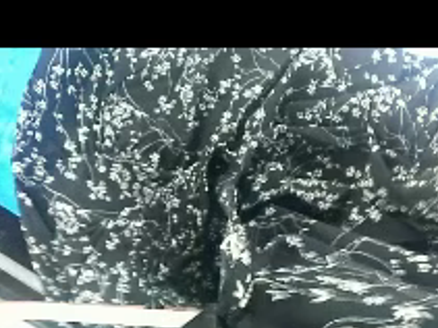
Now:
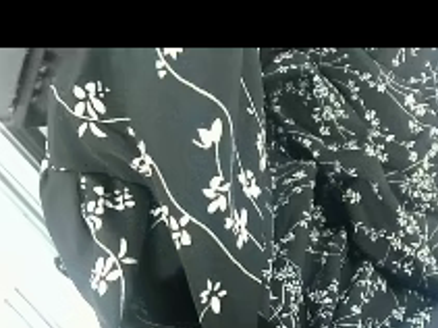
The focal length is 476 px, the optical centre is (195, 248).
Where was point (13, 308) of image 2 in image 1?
out of view
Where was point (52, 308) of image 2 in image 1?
out of view
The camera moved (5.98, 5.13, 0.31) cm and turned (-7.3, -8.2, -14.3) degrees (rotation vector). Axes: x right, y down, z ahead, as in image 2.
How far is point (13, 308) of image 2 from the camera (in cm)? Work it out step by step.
Match in image 1: out of view, so can't triangulate
Depth ≈ 46.4 cm
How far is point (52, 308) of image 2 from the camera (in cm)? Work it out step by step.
Match in image 1: out of view, so can't triangulate
Depth ≈ 46.5 cm
